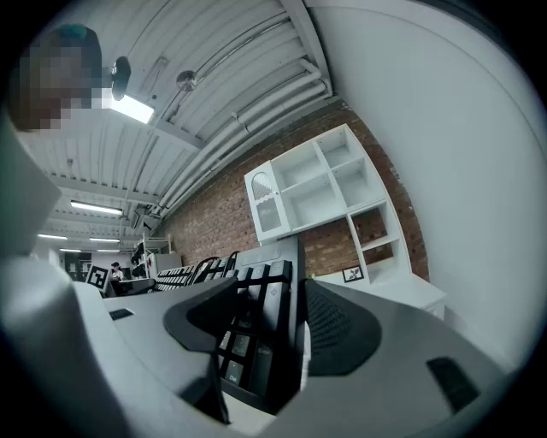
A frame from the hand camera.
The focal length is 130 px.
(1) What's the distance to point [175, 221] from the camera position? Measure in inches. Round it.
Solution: 101 inches
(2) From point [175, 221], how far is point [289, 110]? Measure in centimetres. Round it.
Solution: 309 centimetres
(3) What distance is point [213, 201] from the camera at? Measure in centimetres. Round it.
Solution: 191 centimetres
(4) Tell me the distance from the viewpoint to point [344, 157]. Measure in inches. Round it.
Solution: 40 inches
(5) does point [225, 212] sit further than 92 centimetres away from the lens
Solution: Yes
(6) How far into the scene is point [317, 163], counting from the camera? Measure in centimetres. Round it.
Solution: 112 centimetres
